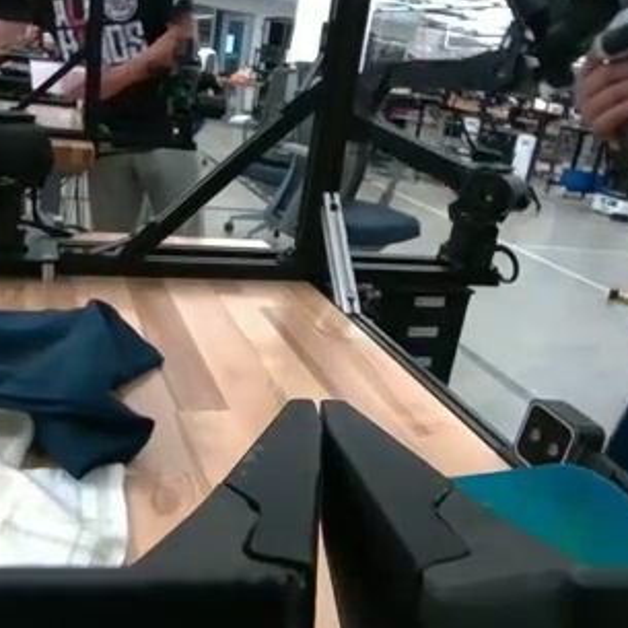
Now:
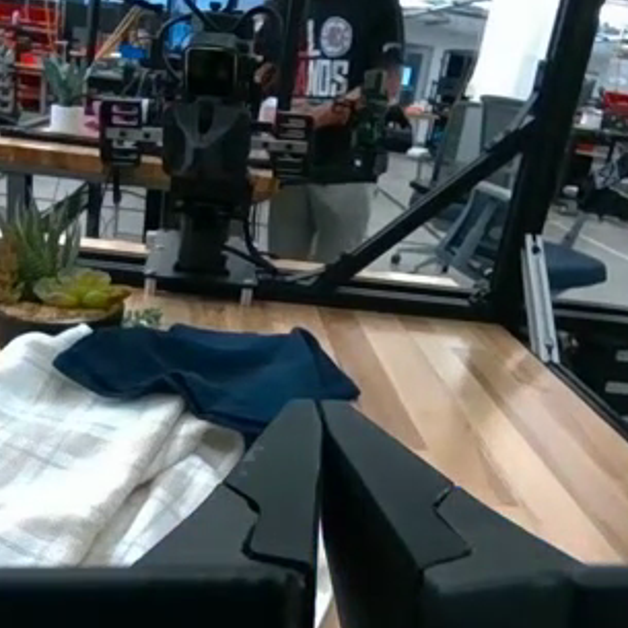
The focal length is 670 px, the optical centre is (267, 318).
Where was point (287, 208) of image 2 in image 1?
[108, 180]
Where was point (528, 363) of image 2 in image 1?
[333, 317]
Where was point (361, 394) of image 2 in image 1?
[165, 362]
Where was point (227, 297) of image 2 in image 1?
[27, 275]
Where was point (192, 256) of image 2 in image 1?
out of view
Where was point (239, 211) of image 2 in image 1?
[34, 183]
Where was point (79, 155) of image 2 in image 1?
out of view
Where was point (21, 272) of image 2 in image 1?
out of view
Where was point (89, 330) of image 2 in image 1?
out of view
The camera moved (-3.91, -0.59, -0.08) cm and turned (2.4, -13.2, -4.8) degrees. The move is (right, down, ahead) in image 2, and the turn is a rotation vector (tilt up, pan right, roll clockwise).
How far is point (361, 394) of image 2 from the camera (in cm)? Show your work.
In image 1: (165, 362)
Lens distortion: small
Corrected for the turn = (165, 362) rotated by (-2.4, 13.2, 4.8) degrees = (316, 388)
Shift in x = 316 - 361 = -45 px
Pixels from centre = 316 - 267 = 49 px
Depth = (focal length * move right - pixels from centre * move ahead) / shift = (670 * (-3.91) - 49 * (-0.08)) / (-45) = (-2619.7 - (-3.92)) / (-45) = -2615.78 / (-45) = 58.1 cm
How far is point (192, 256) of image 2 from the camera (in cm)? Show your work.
In image 1: out of view, so can't triangulate
Estimated depth ~ 76.5 cm
